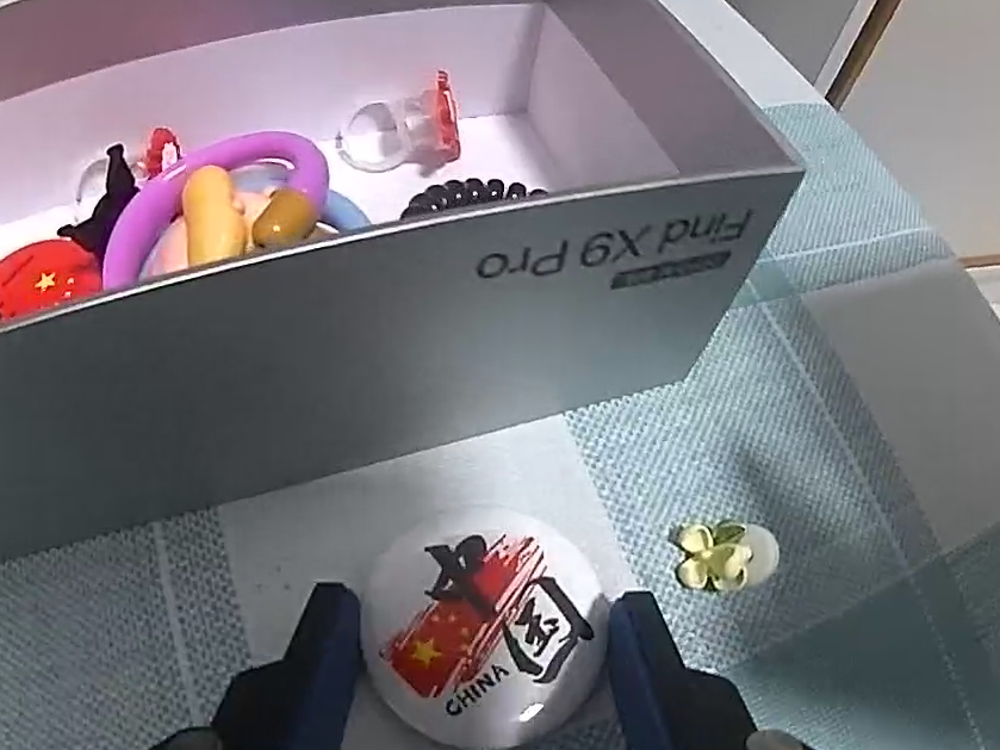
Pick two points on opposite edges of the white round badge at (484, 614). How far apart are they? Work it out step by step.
Real span ≈ 4.1 cm
Endpoints: (484, 509), (484, 748)
Span in the image = 748 - 509 = 239 px
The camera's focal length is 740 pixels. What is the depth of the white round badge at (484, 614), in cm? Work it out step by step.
Depth = focal length · real span / span in the image = 740 · 4.1 / 239 = 12.7 cm
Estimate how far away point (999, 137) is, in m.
0.457
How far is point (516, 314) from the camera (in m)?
0.111
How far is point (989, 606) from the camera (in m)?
0.137
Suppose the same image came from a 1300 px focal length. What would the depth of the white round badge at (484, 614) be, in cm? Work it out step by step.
Depth = focal length · real span / span in the image = 1300 · 4.1 / 239 = 22.3 cm
